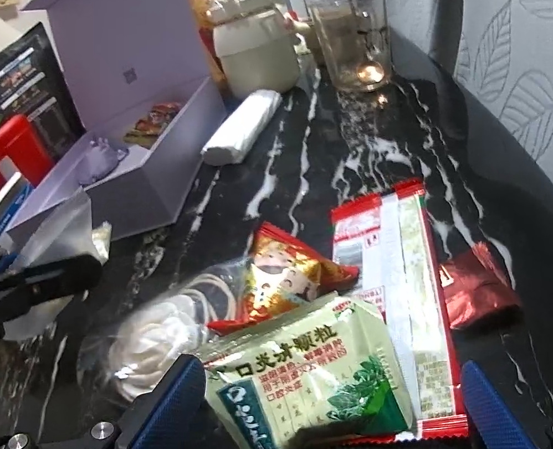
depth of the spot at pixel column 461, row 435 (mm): 97
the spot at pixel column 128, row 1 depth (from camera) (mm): 343
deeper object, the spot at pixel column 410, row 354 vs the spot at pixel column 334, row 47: spot at pixel column 334, row 47
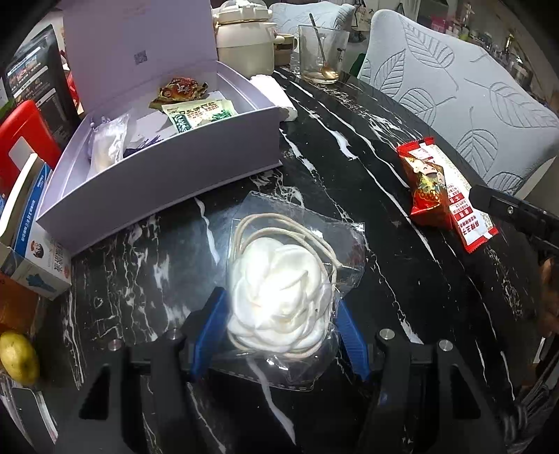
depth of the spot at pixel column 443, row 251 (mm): 138
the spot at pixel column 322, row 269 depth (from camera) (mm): 109
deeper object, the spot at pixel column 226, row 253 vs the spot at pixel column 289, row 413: spot at pixel column 226, row 253
